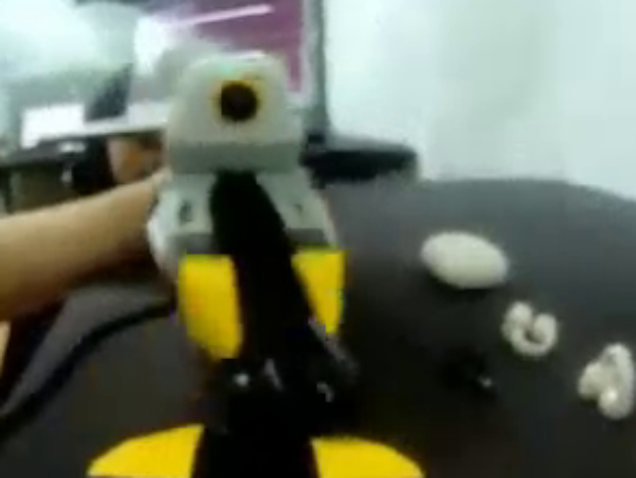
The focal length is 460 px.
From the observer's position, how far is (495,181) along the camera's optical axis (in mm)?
740

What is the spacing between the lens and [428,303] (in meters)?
0.269

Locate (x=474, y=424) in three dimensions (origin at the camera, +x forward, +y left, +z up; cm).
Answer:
(15.7, -6.0, -6.9)

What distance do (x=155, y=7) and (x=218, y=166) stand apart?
2.401 ft

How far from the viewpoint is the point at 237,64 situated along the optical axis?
0.226 meters

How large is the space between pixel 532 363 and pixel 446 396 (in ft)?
0.173

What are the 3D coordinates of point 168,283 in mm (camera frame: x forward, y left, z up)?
(303, 102, -31)

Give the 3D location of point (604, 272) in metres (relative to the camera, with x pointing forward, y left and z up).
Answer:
(0.303, -0.220, -0.027)

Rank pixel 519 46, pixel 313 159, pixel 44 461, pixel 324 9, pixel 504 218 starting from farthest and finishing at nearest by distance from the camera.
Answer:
1. pixel 324 9
2. pixel 313 159
3. pixel 519 46
4. pixel 504 218
5. pixel 44 461

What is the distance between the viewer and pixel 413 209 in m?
0.522

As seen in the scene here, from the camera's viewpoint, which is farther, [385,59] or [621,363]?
[385,59]

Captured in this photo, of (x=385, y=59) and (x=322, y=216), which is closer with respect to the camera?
(x=322, y=216)

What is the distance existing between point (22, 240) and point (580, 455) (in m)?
0.353

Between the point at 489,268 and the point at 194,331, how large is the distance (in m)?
0.186

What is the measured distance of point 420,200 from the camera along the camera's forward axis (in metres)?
0.575

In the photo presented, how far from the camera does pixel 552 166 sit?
2.641ft

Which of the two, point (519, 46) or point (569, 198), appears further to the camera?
point (519, 46)

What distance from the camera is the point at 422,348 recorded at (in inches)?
8.48

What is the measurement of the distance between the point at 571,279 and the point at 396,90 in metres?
1.294

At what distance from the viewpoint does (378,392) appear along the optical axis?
0.183 meters

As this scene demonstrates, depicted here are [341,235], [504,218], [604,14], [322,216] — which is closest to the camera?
[322,216]

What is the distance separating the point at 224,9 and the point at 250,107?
0.621m

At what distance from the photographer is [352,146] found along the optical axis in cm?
142.4
